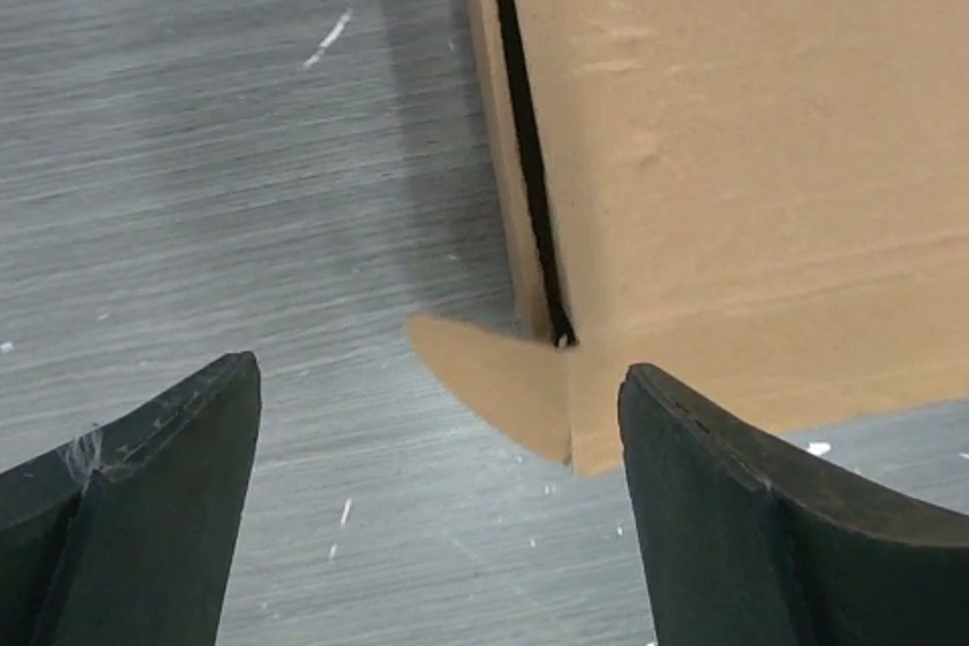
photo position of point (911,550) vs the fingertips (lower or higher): lower
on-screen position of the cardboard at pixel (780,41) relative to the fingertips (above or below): above
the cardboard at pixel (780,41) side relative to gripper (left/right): right
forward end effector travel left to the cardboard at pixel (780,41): 10.3 cm
